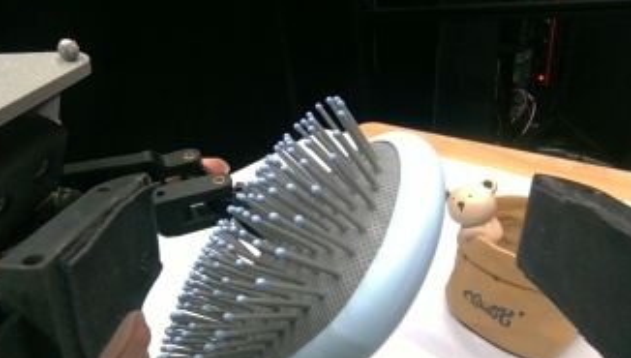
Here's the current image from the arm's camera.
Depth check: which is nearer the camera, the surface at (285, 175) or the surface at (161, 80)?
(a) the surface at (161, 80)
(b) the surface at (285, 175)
(b)
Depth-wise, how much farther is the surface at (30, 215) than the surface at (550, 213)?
2.1 centimeters
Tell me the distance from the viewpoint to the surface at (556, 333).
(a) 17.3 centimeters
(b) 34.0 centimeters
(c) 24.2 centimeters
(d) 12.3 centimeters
(c)
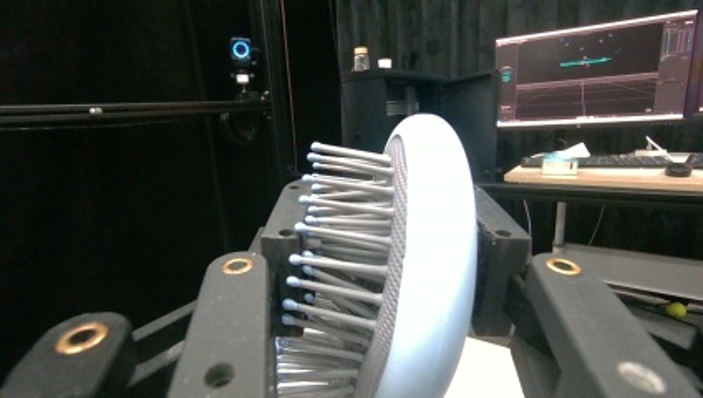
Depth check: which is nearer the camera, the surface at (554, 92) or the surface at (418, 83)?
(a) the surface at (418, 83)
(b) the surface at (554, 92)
(b)
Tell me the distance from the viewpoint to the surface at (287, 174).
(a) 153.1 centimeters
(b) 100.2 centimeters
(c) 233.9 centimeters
(a)
